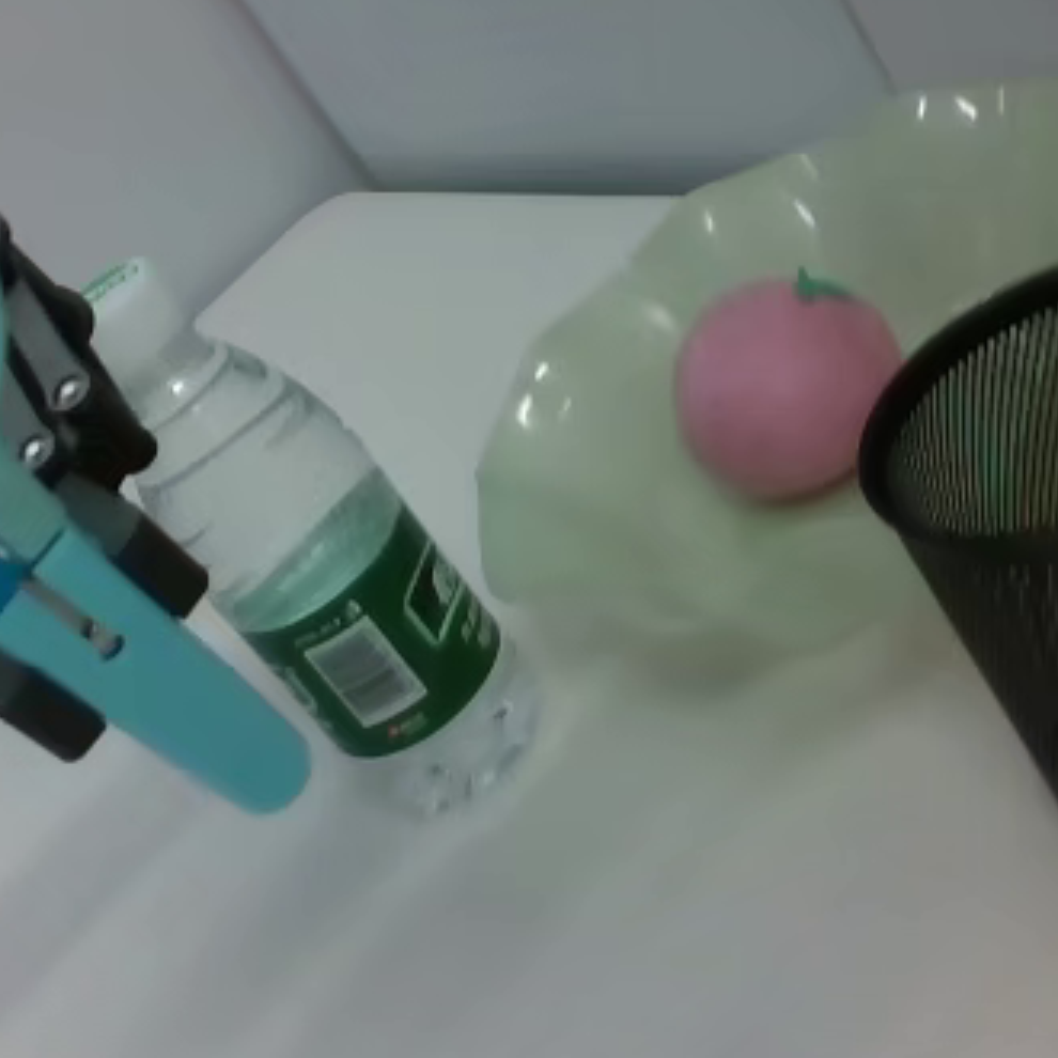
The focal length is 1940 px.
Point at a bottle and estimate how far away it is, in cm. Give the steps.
Location: (331, 578)
Opposite edges: (102, 280), (486, 786)
Size in pixels = √((486 - 102)² + (786 - 280)²) = 635 px
Real size ≈ 18.0 cm
Depth = focal length × real size / size in pixels = 1940 × 18.0 / 635 = 55.0 cm
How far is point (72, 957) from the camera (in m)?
0.61
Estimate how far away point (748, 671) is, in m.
0.53
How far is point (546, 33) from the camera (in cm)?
78.2
